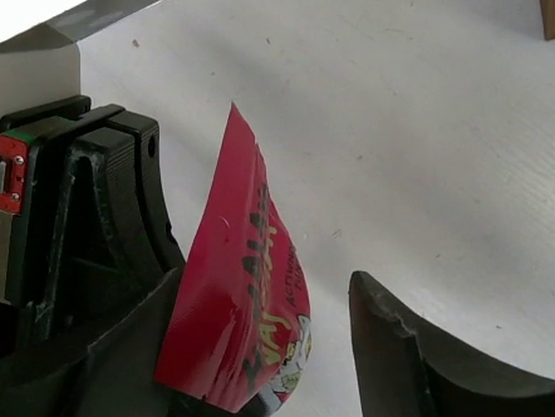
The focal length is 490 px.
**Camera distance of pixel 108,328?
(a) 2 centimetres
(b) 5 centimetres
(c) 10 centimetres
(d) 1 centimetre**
c

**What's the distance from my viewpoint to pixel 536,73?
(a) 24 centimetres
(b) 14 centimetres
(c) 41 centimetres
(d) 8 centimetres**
a

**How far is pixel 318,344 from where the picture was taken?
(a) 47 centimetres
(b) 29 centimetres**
b

